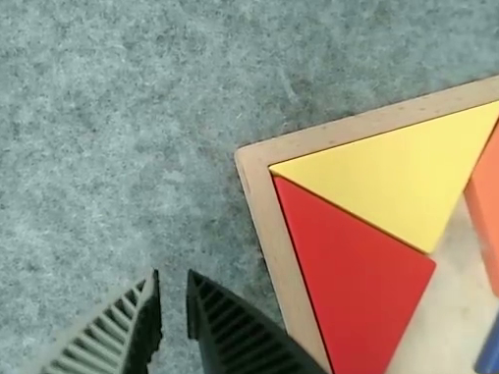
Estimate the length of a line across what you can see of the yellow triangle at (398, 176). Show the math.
Physical size: about 4.6 cm
Edges: (386, 133), (419, 248)
Size in pixels = sqrt((419 - 386)^2 + (248 - 133)^2) = 120 px
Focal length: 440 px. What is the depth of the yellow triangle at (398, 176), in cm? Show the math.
Distance = focal length * physical size / size in pixels = 440 * 4.6 / 120 = 16.9 cm
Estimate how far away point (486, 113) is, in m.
0.174
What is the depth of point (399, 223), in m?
0.168
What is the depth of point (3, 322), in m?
0.167
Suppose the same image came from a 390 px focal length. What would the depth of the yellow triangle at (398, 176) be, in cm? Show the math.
Distance = focal length * physical size / size in pixels = 390 * 4.6 / 120 = 14.9 cm
